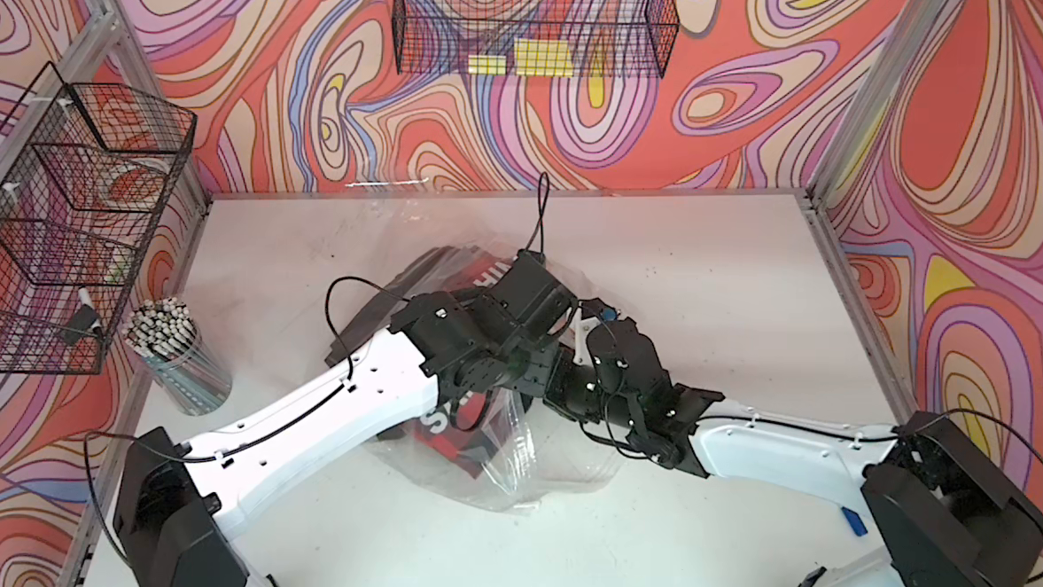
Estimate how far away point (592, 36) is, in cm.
104.1
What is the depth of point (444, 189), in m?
1.261
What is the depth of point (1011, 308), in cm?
81.1
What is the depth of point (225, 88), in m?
1.095
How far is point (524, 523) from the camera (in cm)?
85.0
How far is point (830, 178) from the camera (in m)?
1.221
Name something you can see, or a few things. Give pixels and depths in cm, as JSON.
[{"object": "yellow sticky note pads", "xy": [532, 60], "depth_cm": 84.7}]
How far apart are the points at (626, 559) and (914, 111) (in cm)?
81.4
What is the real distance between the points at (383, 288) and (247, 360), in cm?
23.3
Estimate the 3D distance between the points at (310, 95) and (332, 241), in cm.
25.6
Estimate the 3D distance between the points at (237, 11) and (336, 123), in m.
0.242
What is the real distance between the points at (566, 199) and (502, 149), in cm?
16.5
